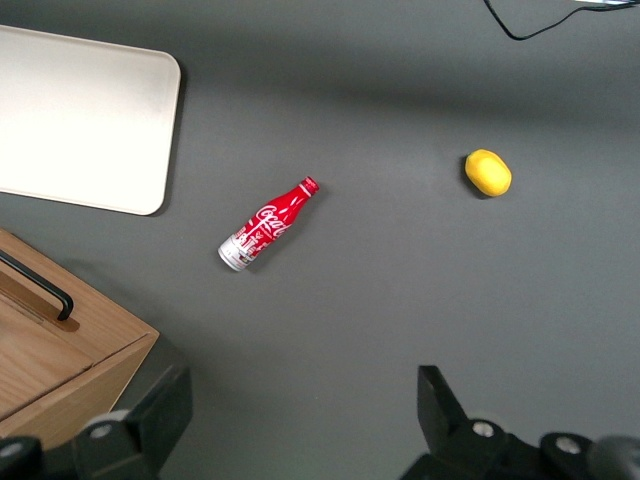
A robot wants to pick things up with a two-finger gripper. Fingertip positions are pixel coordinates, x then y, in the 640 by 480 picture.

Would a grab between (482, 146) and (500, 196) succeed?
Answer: Yes

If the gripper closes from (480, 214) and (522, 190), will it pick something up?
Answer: No

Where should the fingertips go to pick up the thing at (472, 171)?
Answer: [[479, 146], [496, 198]]

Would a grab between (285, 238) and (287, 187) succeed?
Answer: Yes

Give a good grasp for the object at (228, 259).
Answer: [[257, 205], [286, 238]]

